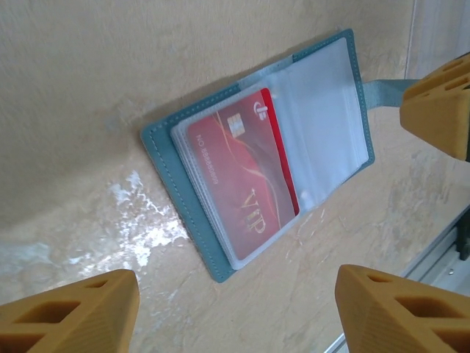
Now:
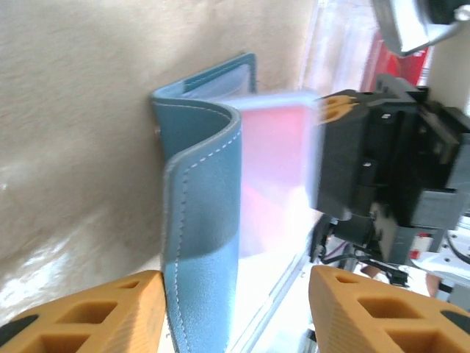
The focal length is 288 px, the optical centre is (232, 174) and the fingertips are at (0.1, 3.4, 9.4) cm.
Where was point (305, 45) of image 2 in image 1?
[411, 14]
